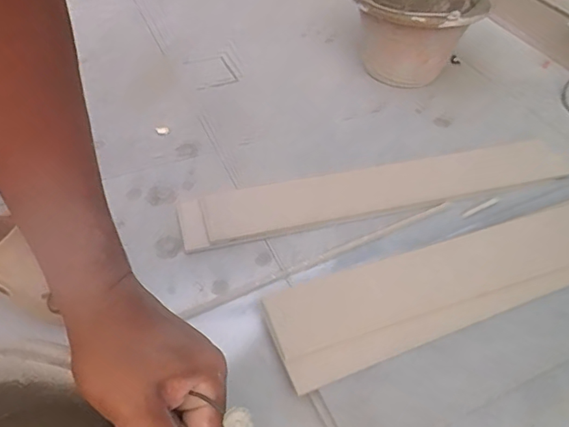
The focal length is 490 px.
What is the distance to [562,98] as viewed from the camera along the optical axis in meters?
0.96

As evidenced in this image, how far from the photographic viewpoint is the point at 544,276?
25.05 inches

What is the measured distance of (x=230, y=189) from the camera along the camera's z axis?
29.40 inches

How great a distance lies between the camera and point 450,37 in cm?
88.0

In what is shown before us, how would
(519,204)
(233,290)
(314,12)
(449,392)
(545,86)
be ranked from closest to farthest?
(449,392)
(233,290)
(519,204)
(545,86)
(314,12)

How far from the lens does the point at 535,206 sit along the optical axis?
75.7 centimetres

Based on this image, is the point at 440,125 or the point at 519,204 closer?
the point at 519,204

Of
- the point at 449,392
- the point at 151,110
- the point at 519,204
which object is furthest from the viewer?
the point at 151,110

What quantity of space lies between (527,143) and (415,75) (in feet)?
0.78

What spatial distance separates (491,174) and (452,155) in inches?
2.79

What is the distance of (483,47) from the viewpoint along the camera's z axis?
1.18m

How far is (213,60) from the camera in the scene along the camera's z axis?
1007mm

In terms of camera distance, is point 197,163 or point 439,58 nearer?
point 197,163

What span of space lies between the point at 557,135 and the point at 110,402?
90.9 cm

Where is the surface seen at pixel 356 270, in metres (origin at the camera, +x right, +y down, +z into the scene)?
(0.095, 0.076, 0.653)

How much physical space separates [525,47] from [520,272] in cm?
75.2

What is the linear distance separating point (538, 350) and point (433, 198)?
269 millimetres

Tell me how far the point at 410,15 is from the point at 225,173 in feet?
1.40

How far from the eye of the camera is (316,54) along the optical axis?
1.06 metres

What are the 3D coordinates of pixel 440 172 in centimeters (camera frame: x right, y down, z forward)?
(25.7, -6.8, 80.4)

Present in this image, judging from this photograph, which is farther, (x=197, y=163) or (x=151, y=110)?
(x=151, y=110)

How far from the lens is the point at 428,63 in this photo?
0.89 meters

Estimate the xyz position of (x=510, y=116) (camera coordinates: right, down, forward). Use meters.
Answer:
(0.425, -0.183, 0.916)
